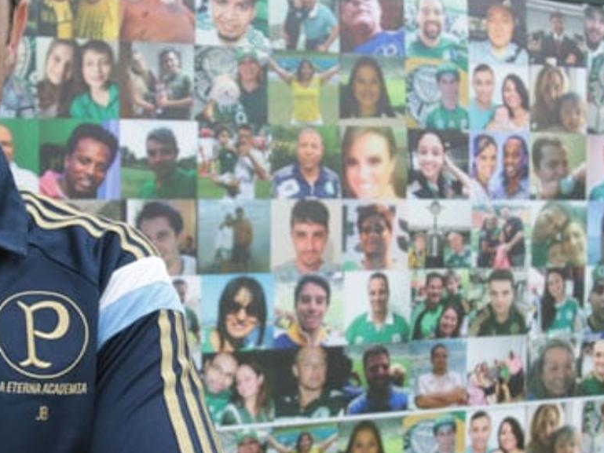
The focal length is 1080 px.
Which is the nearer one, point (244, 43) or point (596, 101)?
point (244, 43)

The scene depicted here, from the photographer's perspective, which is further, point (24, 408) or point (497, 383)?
point (497, 383)

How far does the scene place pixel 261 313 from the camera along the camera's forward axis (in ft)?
8.55

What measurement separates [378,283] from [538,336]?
0.53m

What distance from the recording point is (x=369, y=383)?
2.74 metres

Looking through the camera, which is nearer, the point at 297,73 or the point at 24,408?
the point at 24,408

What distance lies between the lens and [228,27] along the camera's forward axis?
2.59 metres

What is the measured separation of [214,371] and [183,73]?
0.71 m

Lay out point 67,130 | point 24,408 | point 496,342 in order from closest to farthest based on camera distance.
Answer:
1. point 24,408
2. point 67,130
3. point 496,342

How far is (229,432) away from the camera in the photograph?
8.39 feet

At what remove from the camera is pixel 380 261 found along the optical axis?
2.76m

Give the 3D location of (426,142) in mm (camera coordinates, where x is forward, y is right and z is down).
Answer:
(2819, 318, -215)

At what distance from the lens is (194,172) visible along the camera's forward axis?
254 centimetres

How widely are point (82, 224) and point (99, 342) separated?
0.60 feet

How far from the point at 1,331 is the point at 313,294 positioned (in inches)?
56.5

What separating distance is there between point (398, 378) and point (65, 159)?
102cm

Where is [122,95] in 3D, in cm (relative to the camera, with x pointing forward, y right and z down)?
(247, -41, -30)

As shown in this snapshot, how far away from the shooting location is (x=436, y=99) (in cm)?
283

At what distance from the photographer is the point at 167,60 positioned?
2.53m

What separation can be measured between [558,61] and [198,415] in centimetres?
199

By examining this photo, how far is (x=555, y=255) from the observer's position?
300cm

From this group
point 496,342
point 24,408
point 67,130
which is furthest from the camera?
point 496,342

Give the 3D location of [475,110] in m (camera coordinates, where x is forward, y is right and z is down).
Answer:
(2.89, 0.46, -0.30)
